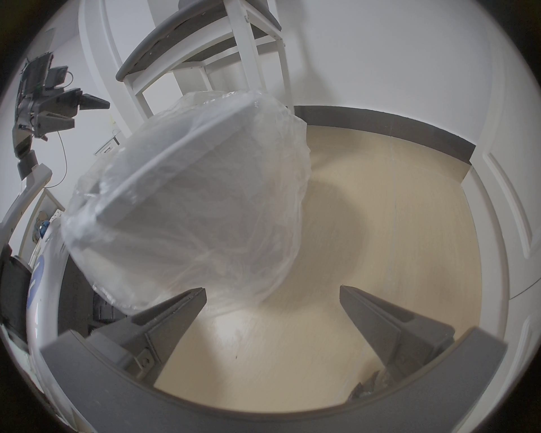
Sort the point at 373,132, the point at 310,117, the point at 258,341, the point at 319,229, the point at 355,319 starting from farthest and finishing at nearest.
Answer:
the point at 310,117 → the point at 373,132 → the point at 319,229 → the point at 258,341 → the point at 355,319

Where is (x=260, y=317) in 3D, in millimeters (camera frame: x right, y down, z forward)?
(-16, 160, 206)

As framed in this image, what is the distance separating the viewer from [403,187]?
294 mm

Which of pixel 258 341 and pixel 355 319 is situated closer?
pixel 355 319

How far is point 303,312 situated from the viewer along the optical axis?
0.20m

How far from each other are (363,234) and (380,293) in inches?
4.41

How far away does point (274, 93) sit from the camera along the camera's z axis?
22.26 inches

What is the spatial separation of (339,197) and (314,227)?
102mm

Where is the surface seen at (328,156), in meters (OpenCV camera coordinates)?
(0.186, -0.194, 0.427)

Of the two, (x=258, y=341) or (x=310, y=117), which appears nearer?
(x=258, y=341)

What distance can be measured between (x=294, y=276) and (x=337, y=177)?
0.918ft

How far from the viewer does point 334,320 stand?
17.9 cm

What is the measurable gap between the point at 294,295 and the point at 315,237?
11.4 centimetres

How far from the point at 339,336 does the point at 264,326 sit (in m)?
0.11

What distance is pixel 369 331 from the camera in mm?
55

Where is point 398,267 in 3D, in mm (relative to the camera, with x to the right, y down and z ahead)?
(223, 88, 197)

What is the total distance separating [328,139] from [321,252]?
1.520ft

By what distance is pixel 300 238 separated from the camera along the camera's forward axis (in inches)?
11.04

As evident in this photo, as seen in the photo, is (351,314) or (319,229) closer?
(351,314)

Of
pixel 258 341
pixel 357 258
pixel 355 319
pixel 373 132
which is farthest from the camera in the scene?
pixel 373 132

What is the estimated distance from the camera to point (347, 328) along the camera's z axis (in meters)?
0.17

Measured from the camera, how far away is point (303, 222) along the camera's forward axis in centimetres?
30.1

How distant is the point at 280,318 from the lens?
20.0cm
